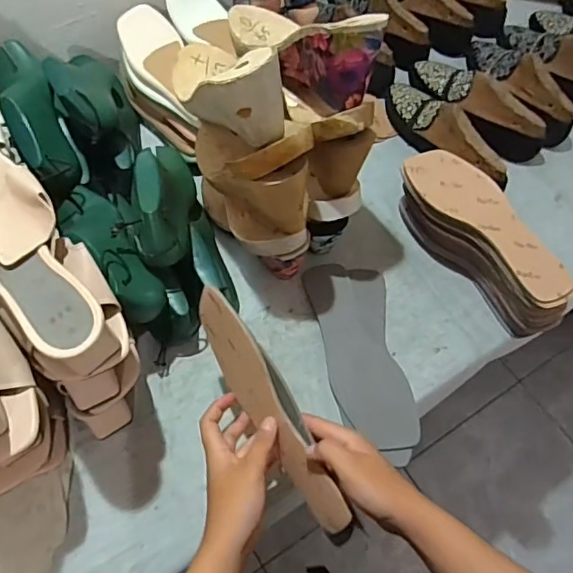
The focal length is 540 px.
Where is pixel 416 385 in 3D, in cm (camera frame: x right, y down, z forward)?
(15.4, 11.7, 64.4)

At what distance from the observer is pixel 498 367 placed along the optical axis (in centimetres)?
142.0

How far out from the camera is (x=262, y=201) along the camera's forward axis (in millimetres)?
562

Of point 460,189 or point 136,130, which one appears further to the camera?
point 136,130

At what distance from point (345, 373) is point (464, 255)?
216 millimetres

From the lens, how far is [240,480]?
1.492 feet

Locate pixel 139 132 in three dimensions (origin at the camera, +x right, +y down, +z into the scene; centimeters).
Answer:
(-23.4, -24.5, 83.9)

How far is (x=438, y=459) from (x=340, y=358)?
2.591 ft

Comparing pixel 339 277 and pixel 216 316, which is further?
pixel 339 277

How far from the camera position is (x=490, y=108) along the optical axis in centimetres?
79.9

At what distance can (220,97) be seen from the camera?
19.00 inches

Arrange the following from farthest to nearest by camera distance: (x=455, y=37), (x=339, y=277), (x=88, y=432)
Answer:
(x=455, y=37), (x=339, y=277), (x=88, y=432)

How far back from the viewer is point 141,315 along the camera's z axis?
1.914ft

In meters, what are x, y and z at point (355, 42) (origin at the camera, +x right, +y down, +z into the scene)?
(0.060, -0.214, 0.464)

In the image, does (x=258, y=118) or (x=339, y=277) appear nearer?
(x=258, y=118)

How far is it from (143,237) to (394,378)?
1.099ft

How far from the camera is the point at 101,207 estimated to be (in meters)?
0.656

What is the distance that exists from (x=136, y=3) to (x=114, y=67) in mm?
105

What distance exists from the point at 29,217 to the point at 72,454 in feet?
0.911

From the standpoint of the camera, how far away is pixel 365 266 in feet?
2.371

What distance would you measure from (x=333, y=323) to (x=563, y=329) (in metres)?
1.036

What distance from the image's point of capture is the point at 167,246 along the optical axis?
1.883 ft

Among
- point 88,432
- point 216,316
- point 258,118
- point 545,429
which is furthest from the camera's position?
point 545,429
